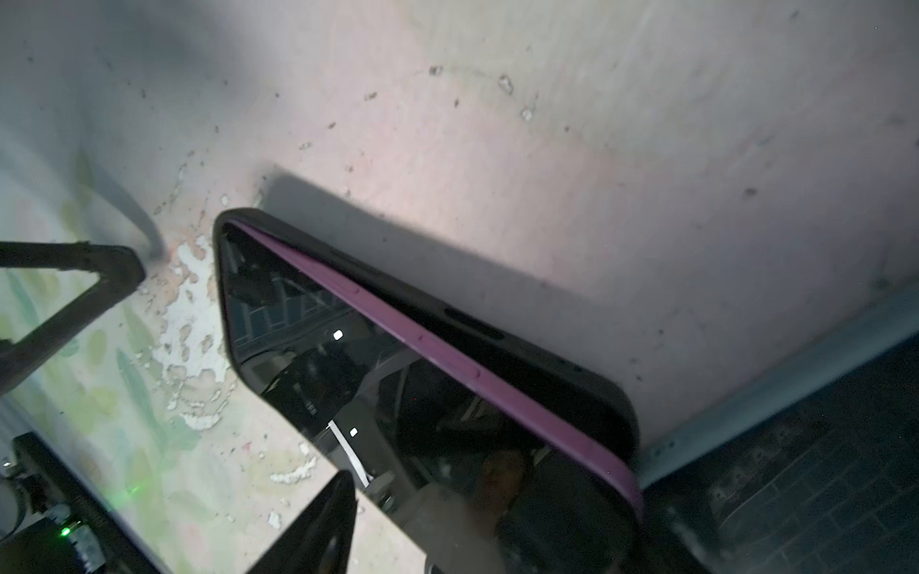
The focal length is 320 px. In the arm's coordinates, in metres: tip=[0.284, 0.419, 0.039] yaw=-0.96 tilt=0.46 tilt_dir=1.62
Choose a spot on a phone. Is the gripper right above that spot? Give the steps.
Phone: pixel (505, 491)
Where the gripper would land: (463, 484)
Error right in the picture: about 0.013 m
Error up in the picture: about 0.005 m (as if seen from straight overhead; perspective puts the point's pixel below the landing spot)
Picture right, in the arm's axes = (cos(yaw), sin(yaw)) = (cos(-0.96), sin(-0.96)) = (0.574, -0.819)
Picture up, in the arm's axes = (-sin(yaw), cos(yaw)) = (0.819, 0.574)
Move = error right * picture right + error up * picture up = 0.013 * (0.574, -0.819) + 0.005 * (0.819, 0.574) = (0.012, -0.008) m
Target = tip + move = (0.284, 0.419) + (0.012, -0.008) = (0.296, 0.411) m
Length of the move = sqrt(0.012^2 + (-0.008)^2) = 0.014 m
Lined up (within 0.02 m)? 0.014 < 0.02, so yes
